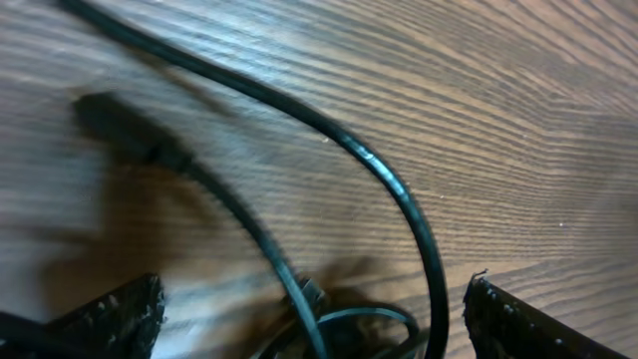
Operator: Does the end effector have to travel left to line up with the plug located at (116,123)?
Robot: Yes
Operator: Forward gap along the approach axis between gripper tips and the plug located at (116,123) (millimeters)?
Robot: 17 mm
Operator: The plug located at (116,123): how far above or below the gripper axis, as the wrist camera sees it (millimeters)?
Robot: 47 mm up
